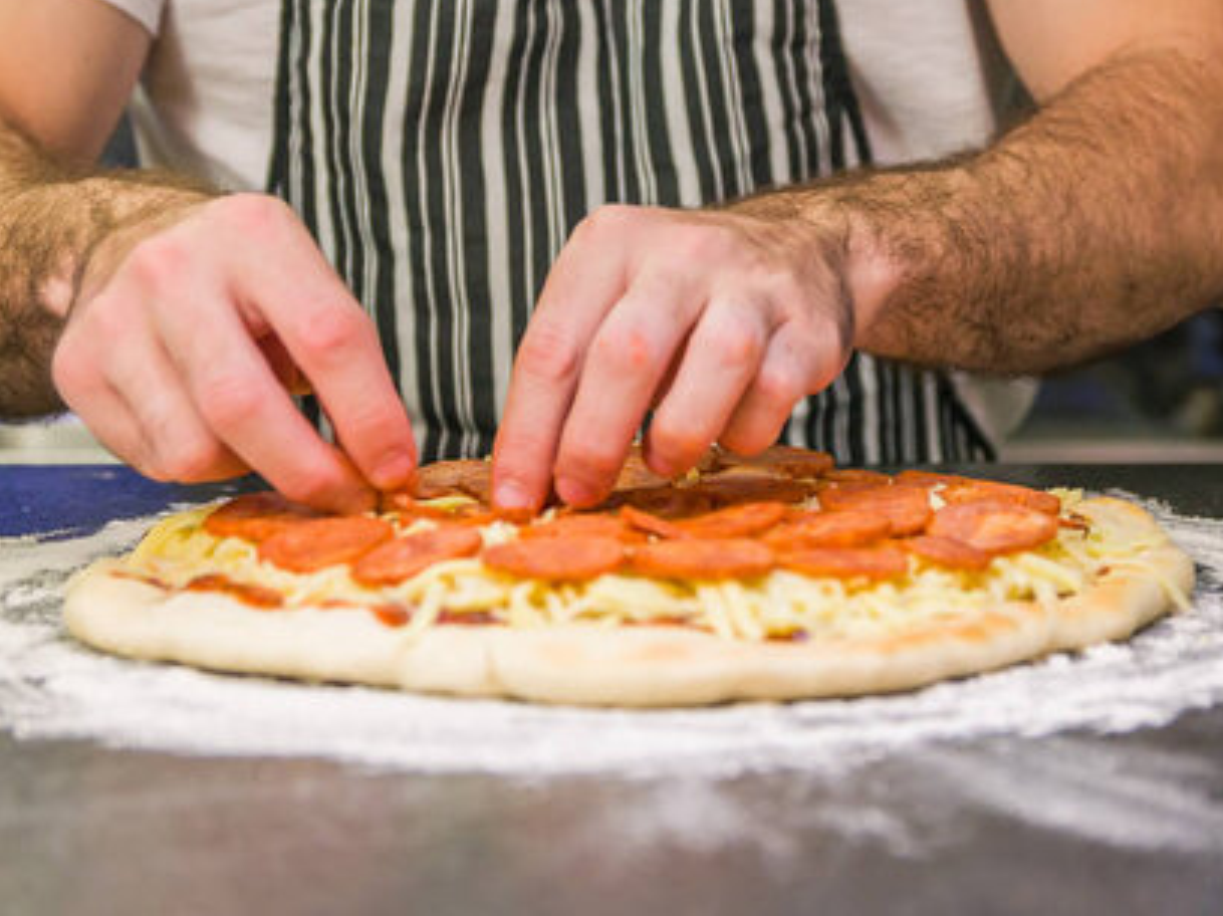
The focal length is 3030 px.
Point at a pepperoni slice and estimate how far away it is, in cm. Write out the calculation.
Location: (721, 522)
Opposite edges: (631, 522), (793, 510)
Size in the image = √((793 - 631)² + (522 - 510)²) = 162 px
Real size ≈ 5.0 cm
Depth = focal length · real size / size in the image = 3030 · 5.0 / 162 = 93.5 cm
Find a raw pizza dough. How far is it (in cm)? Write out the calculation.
Location: (634, 652)
Opposite edges: (73, 634), (1185, 598)
Size in the image = √((1185 - 73)² + (634 - 598)²) = 1113 px
Real size ≈ 31.3 cm
Depth = focal length · real size / size in the image = 3030 · 31.3 / 1113 = 85.2 cm
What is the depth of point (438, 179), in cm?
123.7
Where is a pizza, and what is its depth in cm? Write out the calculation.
Location: (643, 583)
Opposite edges: (64, 610), (1185, 574)
Size in the image = √((1185 - 64)² + (610 - 574)²) = 1122 px
Real size ≈ 33.1 cm
Depth = focal length · real size / size in the image = 3030 · 33.1 / 1122 = 89.4 cm
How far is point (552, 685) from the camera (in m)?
0.829
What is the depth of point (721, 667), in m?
0.829
